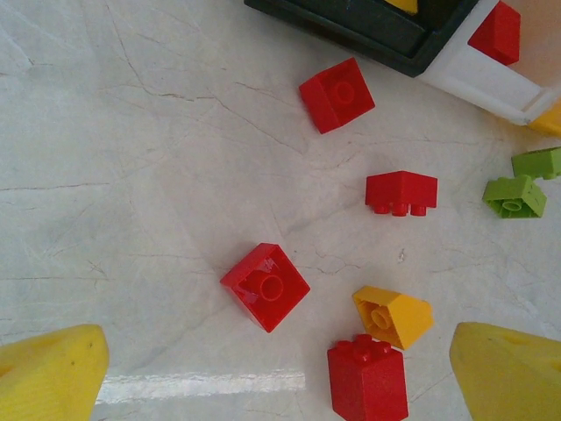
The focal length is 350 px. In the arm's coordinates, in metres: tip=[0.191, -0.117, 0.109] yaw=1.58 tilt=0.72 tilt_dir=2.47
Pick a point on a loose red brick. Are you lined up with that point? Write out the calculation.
Loose red brick: at (265, 286)
Spot straight below the gripper: (188, 294)
Error right in the image ~ 0.034 m
Error up in the image ~ 0.004 m
Image right, in the arm's axes = (cos(yaw), sin(yaw)) = (cos(1.58), sin(1.58)) = (-0.009, 1.000)
Image up, in the arm's axes = (-sin(yaw), cos(yaw)) = (-1.000, -0.009)
Move = error right * image right + error up * image up = 0.034 * (-0.009, 1.000) + 0.004 * (-1.000, -0.009) = (-0.004, 0.034) m
New position = tip + move = (0.191, -0.117) + (-0.004, 0.034) = (0.187, -0.083) m
Length of the move = sqrt((-0.004)**2 + 0.034**2) = 0.034 m
Lined up (within 0.02 m)? 0.034 >= 0.02, so no
